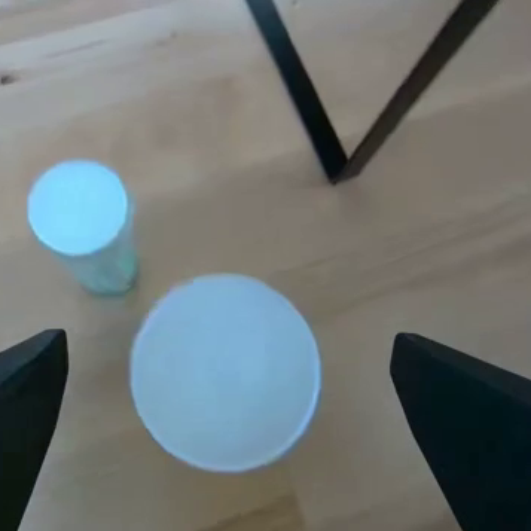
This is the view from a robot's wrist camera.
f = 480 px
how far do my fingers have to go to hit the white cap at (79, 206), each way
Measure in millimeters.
42 left, then 27 up, then 34 forward
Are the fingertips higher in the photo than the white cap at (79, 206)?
no
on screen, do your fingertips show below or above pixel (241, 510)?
above
